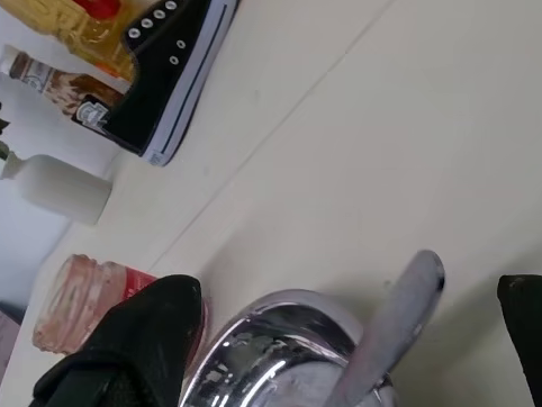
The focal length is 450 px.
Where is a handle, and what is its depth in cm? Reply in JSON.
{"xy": [102, 5], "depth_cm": 51.5}
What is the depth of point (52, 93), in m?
0.571
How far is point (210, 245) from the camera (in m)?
0.315
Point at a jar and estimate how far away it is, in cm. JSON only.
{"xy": [88, 286], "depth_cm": 24.8}
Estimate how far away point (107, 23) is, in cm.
52.5
